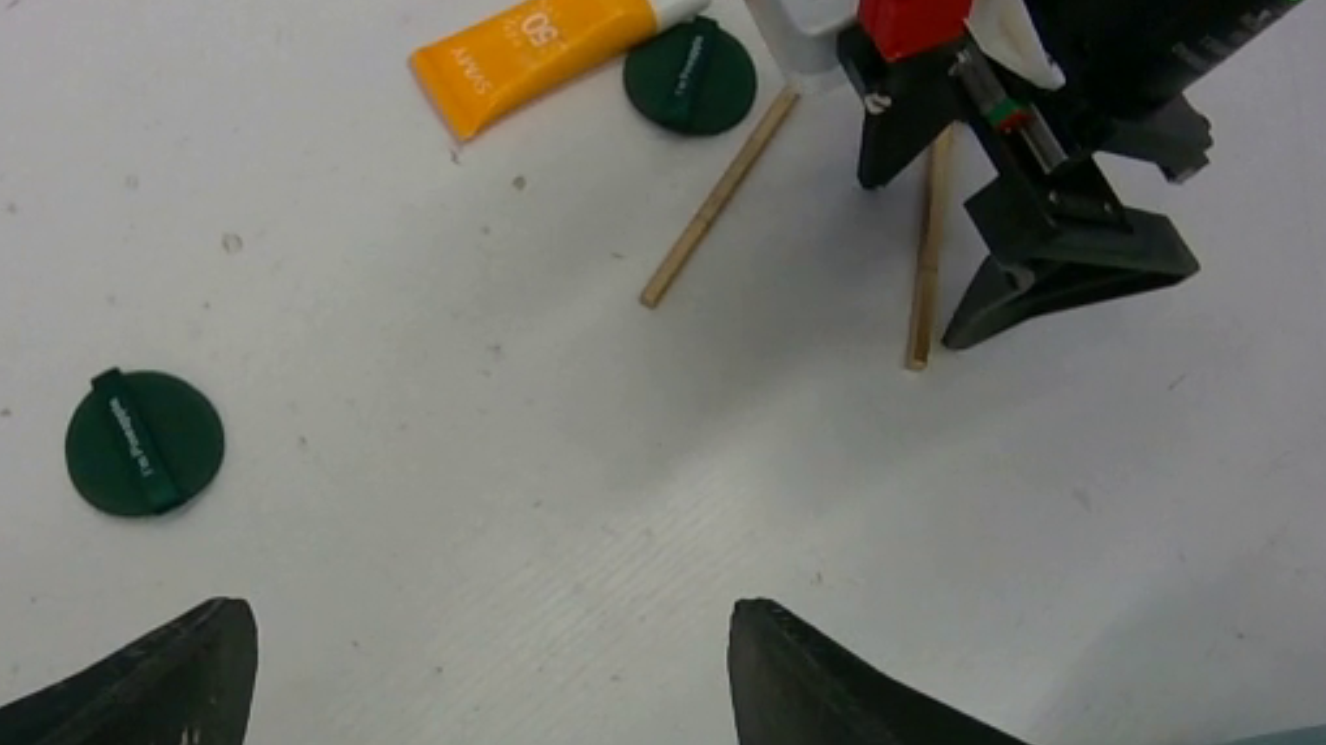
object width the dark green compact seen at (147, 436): 51 mm
